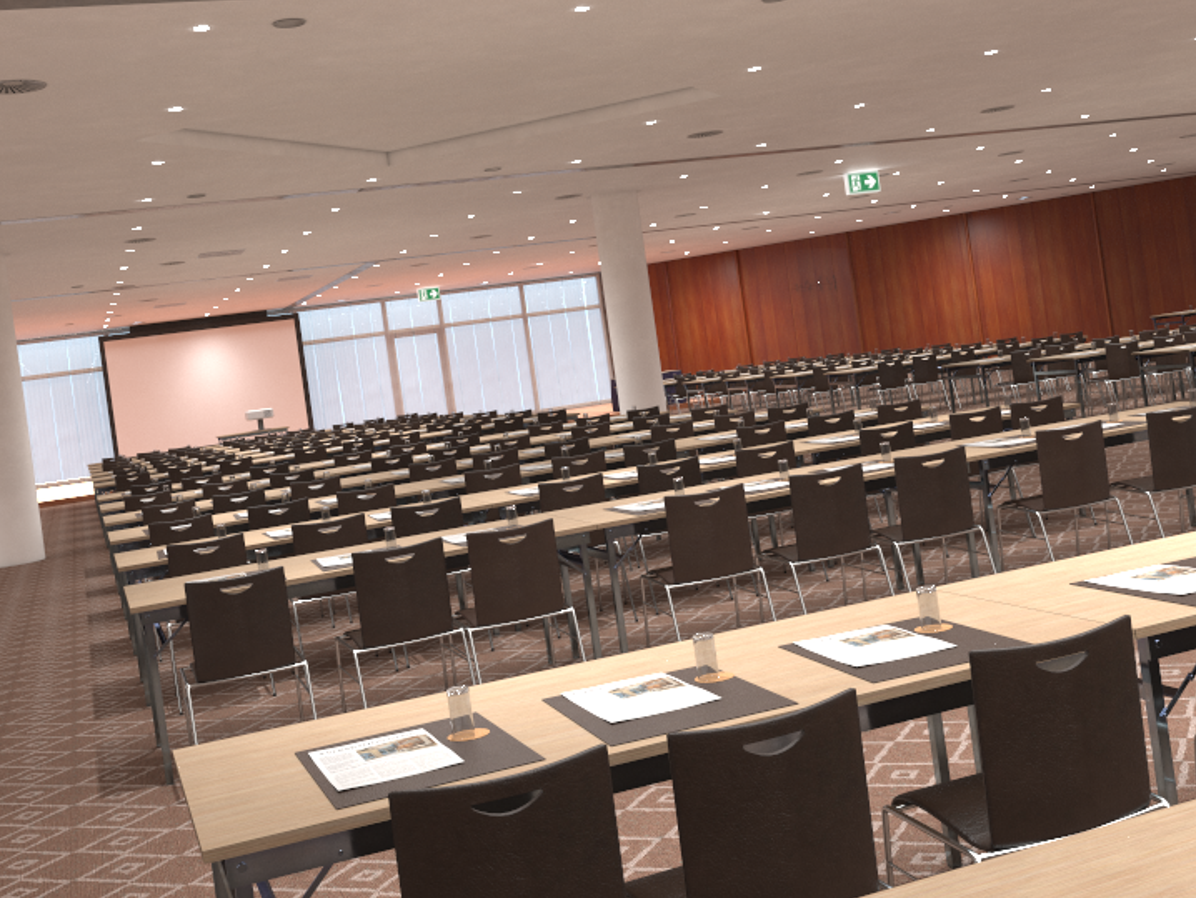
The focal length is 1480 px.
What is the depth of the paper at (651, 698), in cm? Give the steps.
Endpoints: (563, 694), (719, 699)
Actual size ≈ 38.9 cm
Size in the image = √((719 − 563)² + (699 − 694)²) = 156 px
Distance from the camera = focal length × actual size ÷ size in the image = 1480 × 38.9 ÷ 156 = 369.1 cm
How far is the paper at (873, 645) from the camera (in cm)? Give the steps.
Endpoints: (793, 643), (952, 648)
Actual size ≈ 41.9 cm
Size in the image = √((952 − 793)² + (648 − 643)²) = 159 px
Distance from the camera = focal length × actual size ÷ size in the image = 1480 × 41.9 ÷ 159 = 390.0 cm
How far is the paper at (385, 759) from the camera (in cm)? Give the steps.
Endpoints: (323, 774), (448, 747)
Actual size ≈ 29.6 cm
Size in the image = √((448 − 323)² + (774 − 747)²) = 128 px
Distance from the camera = focal length × actual size ÷ size in the image = 1480 × 29.6 ÷ 128 = 342.2 cm
